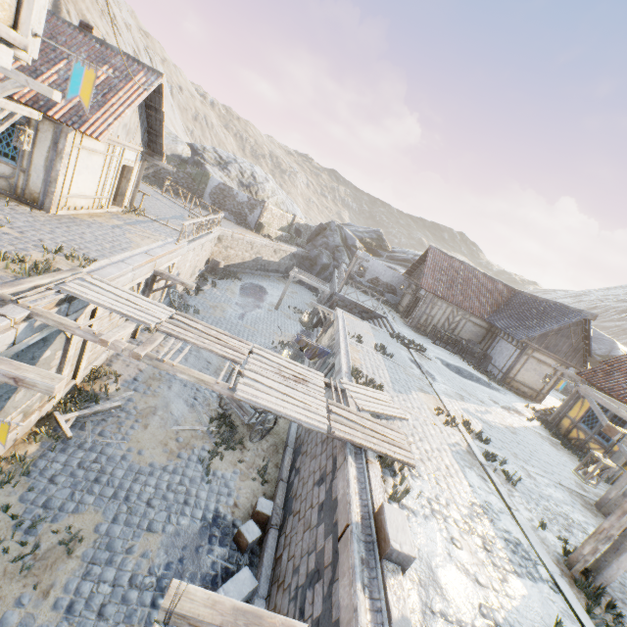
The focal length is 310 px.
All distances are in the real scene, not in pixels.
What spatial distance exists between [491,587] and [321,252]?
109 ft

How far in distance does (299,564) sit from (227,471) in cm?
361

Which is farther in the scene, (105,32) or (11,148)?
(105,32)

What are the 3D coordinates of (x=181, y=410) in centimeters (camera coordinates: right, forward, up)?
(-419, 998, -310)

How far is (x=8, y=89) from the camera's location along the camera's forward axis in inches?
265

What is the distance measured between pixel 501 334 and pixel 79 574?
23.8m

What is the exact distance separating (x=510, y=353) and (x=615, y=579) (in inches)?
590

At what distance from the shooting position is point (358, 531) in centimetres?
475

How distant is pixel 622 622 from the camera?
5395 mm

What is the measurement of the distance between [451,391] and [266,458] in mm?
8378

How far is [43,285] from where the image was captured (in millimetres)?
6637

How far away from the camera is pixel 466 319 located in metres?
22.9

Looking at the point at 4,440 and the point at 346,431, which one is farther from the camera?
the point at 346,431

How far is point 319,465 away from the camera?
768 cm

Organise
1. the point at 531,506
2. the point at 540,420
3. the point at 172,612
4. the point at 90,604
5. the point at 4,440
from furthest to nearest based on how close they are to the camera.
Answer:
the point at 540,420 > the point at 531,506 > the point at 90,604 > the point at 4,440 > the point at 172,612

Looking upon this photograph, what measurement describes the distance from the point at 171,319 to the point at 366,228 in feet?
138

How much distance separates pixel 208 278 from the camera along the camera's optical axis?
22.8 metres

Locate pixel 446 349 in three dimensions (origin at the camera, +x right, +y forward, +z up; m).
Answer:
(9.19, 21.70, -2.48)

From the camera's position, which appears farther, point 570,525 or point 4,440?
point 570,525

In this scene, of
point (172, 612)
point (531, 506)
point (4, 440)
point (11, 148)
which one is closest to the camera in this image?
point (172, 612)

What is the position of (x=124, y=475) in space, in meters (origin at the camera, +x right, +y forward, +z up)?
(-4.41, 7.33, -3.79)

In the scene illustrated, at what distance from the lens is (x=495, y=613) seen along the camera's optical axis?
460cm

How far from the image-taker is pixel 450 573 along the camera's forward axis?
192 inches
